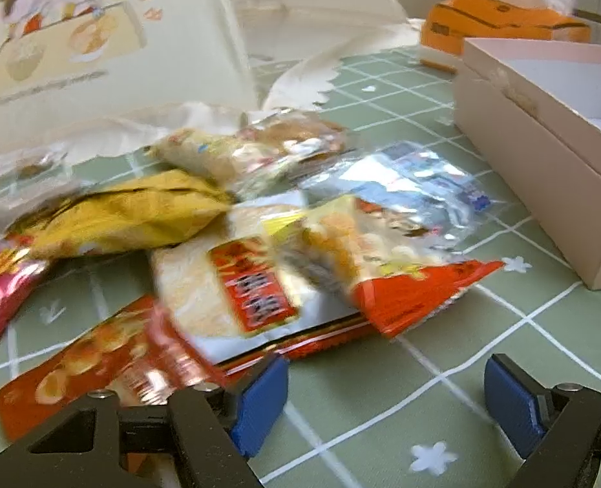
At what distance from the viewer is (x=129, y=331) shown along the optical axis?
0.550 ft

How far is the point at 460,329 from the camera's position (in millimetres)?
179

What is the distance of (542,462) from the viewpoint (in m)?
0.065

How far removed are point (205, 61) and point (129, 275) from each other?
205 millimetres

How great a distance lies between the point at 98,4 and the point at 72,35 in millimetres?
34

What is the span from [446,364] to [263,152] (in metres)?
0.155

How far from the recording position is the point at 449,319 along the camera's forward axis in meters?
0.184

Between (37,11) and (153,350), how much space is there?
0.369 metres

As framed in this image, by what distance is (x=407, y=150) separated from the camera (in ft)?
0.894

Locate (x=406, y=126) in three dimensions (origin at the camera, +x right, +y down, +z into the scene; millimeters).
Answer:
(76, -87, 344)

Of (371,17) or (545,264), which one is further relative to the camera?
(371,17)

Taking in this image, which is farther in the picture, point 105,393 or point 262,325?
point 262,325

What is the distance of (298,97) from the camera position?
0.388 m

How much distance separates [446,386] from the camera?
15.8cm

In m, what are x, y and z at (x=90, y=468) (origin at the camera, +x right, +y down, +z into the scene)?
(-0.036, 0.036, 0.068)

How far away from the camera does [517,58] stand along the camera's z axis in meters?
0.315

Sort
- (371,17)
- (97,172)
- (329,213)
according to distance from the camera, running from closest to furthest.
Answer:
(329,213)
(97,172)
(371,17)

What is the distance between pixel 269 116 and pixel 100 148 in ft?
0.465

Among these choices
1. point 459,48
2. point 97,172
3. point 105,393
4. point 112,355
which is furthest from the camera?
point 459,48

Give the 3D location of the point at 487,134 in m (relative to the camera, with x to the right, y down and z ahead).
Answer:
(0.118, -0.071, 0.287)

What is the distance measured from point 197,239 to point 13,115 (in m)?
0.282

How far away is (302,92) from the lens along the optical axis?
404 millimetres

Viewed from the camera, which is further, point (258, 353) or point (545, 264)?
point (545, 264)
